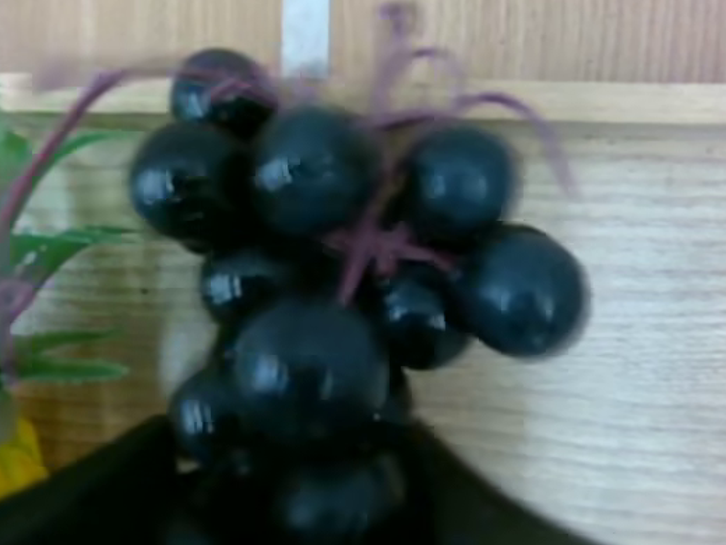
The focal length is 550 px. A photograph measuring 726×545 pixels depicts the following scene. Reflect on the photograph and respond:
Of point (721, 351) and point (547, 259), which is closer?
point (547, 259)

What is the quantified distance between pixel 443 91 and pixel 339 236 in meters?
0.043

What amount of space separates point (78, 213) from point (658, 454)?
154mm

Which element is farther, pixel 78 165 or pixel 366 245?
pixel 78 165

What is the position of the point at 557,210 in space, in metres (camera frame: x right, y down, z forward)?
(0.045, -0.014, 0.128)

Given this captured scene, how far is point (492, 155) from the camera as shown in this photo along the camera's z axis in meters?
0.093

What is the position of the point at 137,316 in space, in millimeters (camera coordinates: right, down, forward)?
(-57, 11, 134)

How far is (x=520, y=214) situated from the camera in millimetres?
129

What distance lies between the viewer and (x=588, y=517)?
131 millimetres

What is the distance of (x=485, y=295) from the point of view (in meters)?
0.092

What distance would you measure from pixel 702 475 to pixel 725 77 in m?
0.096

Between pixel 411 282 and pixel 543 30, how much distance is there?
8.0cm

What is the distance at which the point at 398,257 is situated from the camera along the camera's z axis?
99 millimetres

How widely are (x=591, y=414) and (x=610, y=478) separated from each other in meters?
0.017

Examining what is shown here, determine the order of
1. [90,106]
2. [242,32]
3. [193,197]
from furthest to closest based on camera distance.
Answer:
[242,32] → [90,106] → [193,197]

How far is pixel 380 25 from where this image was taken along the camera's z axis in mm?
137

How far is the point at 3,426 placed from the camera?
0.342 ft

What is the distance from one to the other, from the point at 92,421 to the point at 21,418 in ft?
0.069

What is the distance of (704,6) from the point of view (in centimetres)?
13.3

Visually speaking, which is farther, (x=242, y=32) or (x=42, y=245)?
(x=242, y=32)

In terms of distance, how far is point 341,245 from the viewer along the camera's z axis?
97 mm

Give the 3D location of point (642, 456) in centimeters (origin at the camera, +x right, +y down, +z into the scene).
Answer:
(6.7, 4.4, 13.0)

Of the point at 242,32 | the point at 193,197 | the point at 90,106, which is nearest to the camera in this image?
the point at 193,197
